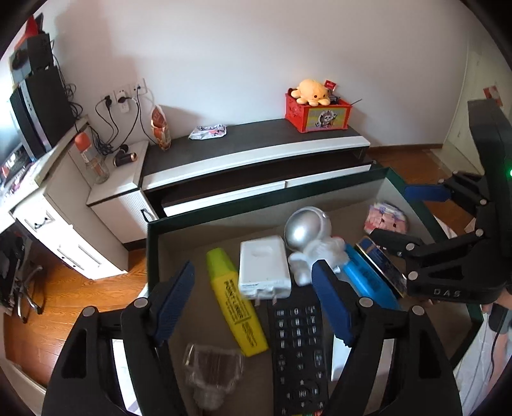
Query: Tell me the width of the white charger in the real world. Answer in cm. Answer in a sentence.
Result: I'd say 3.9 cm.
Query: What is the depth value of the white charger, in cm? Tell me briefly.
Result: Depth: 14.5 cm.
